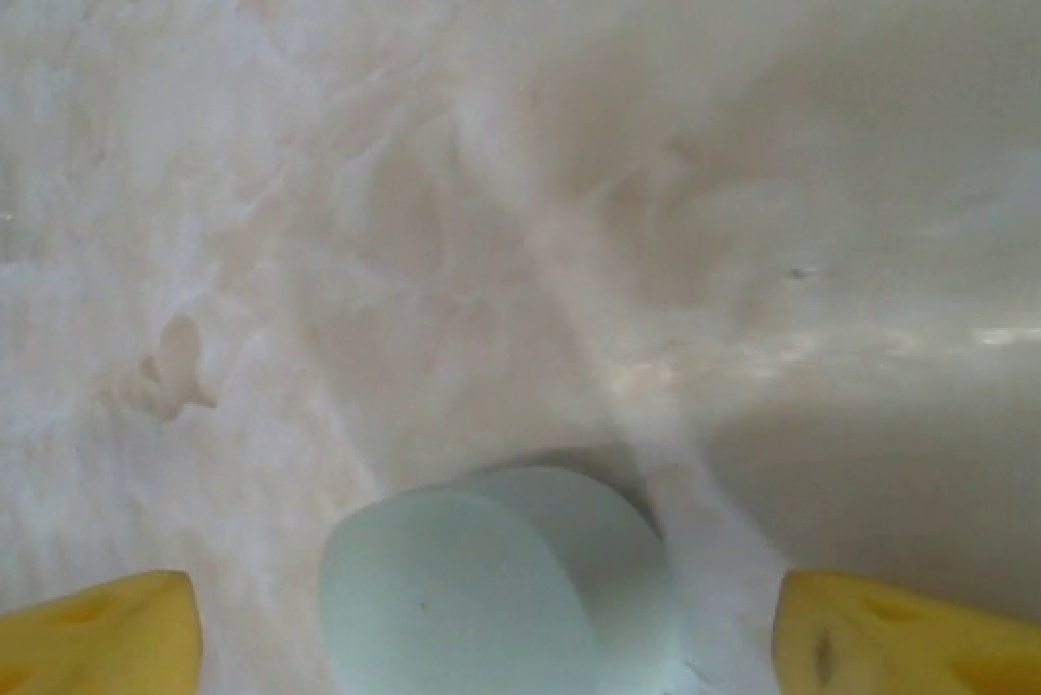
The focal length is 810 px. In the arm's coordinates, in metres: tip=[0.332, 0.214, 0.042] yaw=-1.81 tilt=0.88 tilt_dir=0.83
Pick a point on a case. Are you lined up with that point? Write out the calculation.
Case: at (466, 618)
Where the gripper would land if lowered vertically: (536, 591)
Gap right in the picture ≈ -0.011 m
Gap up in the picture ≈ -0.006 m
Picture right, in the arm's axes = (cos(yaw), sin(yaw)) = (cos(-1.81), sin(-1.81)) = (-0.237, -0.972)
Picture up, in the arm's axes = (-sin(yaw), cos(yaw)) = (0.972, -0.237)
Move = gap right * picture right + gap up * picture up = -0.011 * (-0.237, -0.972) + (-0.006) * (0.972, -0.237) = (-0.003, 0.012) m
Target = tip + move = (0.332, 0.214) + (-0.003, 0.012) = (0.329, 0.226) m
Length of the move = sqrt((-0.003)^2 + 0.012^2) = 0.012 m
Lined up (within 0.02 m)? 0.012 < 0.02, so yes
